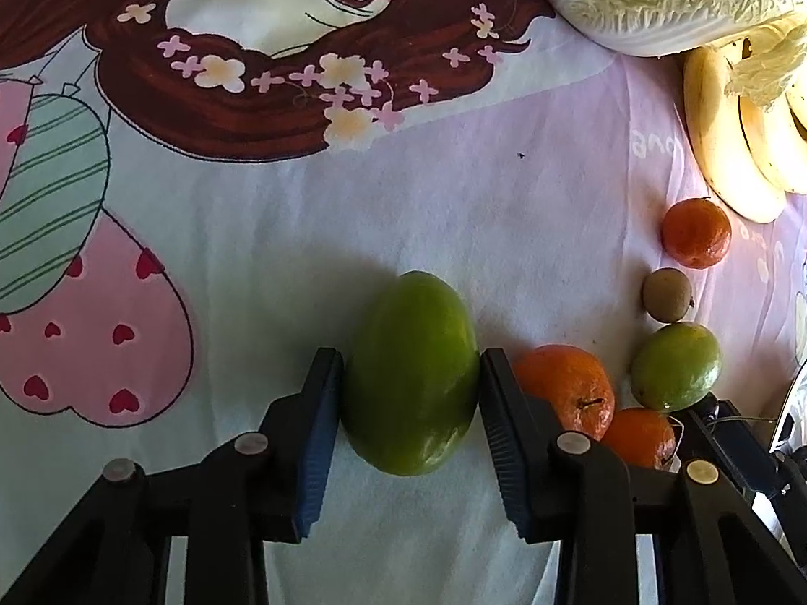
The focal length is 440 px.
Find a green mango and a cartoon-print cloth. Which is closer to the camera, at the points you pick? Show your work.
Green mango: pixel (412, 402), depth ≈ 10.3 cm
Cartoon-print cloth: pixel (264, 213), depth ≈ 12.5 cm
Depths: 10.3 < 12.5
Closer to the camera: green mango
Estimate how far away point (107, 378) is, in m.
0.098
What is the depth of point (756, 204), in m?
0.230
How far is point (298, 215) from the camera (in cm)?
12.9
